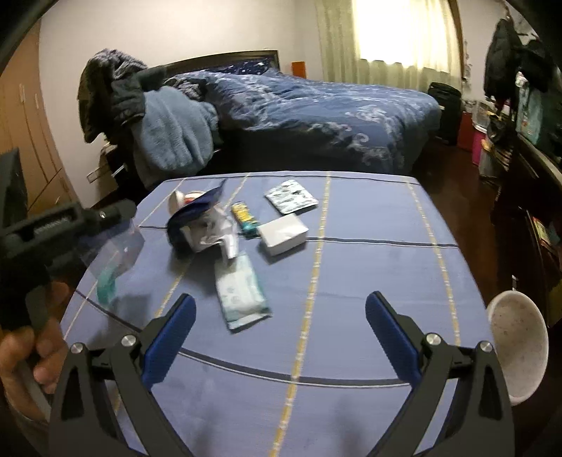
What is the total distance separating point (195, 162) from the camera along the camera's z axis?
2.186 feet

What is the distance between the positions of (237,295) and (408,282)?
0.591 ft

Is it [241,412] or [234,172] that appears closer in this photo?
[241,412]

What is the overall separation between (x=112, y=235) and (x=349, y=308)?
230 mm

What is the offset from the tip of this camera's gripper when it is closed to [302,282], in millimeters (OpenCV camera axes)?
(20, 14, 92)

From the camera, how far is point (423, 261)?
21.8cm

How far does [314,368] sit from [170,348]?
12.6 centimetres

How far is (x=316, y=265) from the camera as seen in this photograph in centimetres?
23.5

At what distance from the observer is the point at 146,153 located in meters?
0.55

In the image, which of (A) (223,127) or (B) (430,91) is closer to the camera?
(A) (223,127)

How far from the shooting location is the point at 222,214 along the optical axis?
0.740 feet

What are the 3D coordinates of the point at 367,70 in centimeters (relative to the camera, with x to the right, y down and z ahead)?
(120.7, -231.1, 224.0)

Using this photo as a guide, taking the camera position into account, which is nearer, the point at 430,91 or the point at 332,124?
the point at 332,124

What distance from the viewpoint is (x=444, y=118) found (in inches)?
67.12

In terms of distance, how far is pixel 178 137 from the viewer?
592mm

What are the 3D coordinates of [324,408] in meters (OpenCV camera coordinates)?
(0.033, 0.136, 0.125)

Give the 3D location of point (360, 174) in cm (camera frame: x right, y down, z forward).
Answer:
(15.0, -11.2, 38.1)

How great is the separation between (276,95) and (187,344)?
2.989ft

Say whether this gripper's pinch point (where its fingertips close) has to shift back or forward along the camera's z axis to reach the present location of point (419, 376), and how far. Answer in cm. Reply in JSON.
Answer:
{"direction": "back", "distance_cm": 8.0}

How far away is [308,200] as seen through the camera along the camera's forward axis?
1.054ft

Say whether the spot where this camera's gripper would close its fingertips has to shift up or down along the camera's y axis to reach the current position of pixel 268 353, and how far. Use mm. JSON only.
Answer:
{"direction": "down", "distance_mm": 67}

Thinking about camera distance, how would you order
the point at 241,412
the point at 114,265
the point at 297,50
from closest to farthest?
the point at 241,412
the point at 114,265
the point at 297,50

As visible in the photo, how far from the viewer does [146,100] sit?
0.51 m

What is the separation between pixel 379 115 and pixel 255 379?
653 millimetres

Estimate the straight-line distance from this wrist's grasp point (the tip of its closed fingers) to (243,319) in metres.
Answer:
0.09

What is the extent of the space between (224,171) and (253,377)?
0.84 meters

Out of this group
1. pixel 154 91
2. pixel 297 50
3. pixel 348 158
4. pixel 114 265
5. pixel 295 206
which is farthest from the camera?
pixel 297 50
